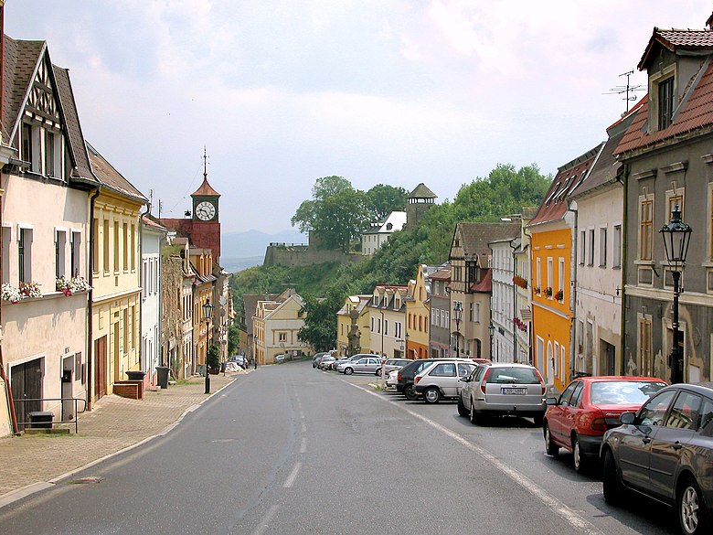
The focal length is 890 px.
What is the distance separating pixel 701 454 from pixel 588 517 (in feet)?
6.58

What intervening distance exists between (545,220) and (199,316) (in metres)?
32.0

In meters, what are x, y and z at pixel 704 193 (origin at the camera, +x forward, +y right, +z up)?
(17.07, 6.68, 1.42)

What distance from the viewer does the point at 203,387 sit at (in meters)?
42.4

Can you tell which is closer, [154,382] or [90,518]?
[90,518]

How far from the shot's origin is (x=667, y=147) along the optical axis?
19.1m

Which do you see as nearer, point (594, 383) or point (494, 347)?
point (594, 383)

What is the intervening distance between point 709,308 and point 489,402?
6154 millimetres

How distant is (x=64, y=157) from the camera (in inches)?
892

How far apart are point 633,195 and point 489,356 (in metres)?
35.1

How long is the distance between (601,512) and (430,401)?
20.2 meters

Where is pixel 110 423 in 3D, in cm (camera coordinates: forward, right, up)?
(2256, -623, -396)

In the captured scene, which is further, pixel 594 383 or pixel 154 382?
pixel 154 382

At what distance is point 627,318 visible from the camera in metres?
22.6

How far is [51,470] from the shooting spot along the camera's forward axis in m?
13.9

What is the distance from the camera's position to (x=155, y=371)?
133 feet

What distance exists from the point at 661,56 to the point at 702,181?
14.7ft

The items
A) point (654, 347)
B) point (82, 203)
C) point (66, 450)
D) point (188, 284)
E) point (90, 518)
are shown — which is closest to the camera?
point (90, 518)

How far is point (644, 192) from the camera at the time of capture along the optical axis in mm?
21035

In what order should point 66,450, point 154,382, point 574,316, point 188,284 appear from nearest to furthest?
1. point 66,450
2. point 574,316
3. point 154,382
4. point 188,284

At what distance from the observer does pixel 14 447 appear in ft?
54.4

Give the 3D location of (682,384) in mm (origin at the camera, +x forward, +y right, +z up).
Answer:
(9603, 3520, -1264)

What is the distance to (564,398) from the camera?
1486 centimetres
